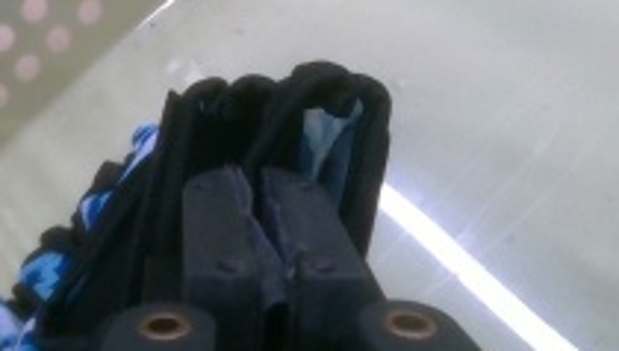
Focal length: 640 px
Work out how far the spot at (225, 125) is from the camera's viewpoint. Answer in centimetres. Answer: 9.7 cm
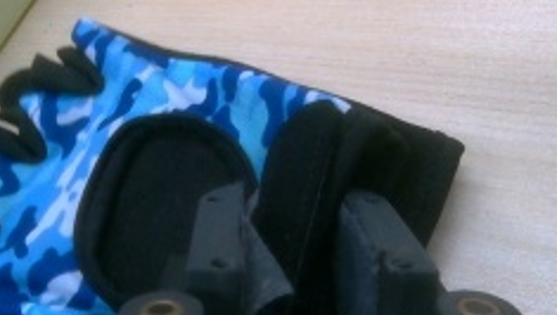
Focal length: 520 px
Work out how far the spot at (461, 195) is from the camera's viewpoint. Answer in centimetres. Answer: 12.3 cm
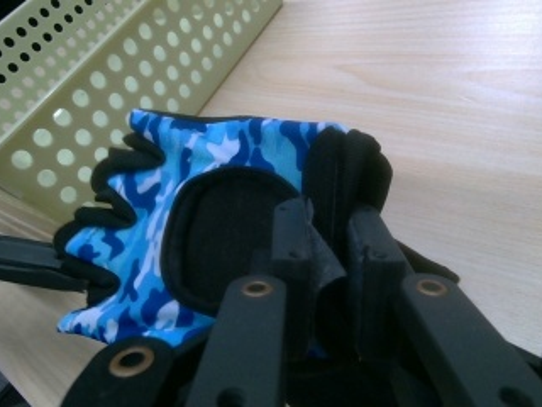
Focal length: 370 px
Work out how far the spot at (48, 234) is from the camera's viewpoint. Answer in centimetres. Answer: 27.5 cm
